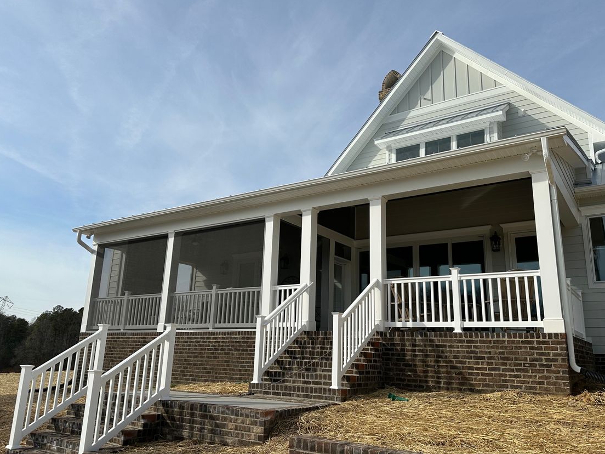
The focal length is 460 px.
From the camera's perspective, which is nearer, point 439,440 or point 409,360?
point 439,440

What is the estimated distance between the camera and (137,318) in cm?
1161

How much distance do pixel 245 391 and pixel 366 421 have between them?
339cm

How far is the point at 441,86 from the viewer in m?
12.8

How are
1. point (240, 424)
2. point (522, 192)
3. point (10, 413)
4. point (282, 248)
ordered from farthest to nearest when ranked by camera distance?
1. point (282, 248)
2. point (522, 192)
3. point (10, 413)
4. point (240, 424)

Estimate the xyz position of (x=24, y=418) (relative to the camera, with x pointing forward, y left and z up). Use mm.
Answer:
(6715, 3999, -2760)

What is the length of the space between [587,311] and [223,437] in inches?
287

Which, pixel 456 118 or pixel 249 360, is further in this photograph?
pixel 456 118

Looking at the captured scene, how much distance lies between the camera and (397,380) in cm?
704

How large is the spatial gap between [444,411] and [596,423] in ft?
4.73

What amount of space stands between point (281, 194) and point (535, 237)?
5545mm

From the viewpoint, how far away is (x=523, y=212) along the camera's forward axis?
9802mm

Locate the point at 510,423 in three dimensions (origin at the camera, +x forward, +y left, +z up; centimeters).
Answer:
(453, -205, -193)

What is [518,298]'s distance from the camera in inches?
258

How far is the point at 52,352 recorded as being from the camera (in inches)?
1031

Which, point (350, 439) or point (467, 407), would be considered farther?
point (467, 407)

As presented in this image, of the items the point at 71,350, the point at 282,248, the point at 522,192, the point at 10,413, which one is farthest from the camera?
the point at 282,248

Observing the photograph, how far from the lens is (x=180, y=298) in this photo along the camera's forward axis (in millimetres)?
10875

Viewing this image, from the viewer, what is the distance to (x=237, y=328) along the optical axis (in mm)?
10368

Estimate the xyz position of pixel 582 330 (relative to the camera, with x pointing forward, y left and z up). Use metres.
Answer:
(7.90, -4.80, -1.78)

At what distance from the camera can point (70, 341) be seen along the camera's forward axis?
27.4 metres

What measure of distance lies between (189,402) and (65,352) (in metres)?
2.10

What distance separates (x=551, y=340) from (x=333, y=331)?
2.92 m
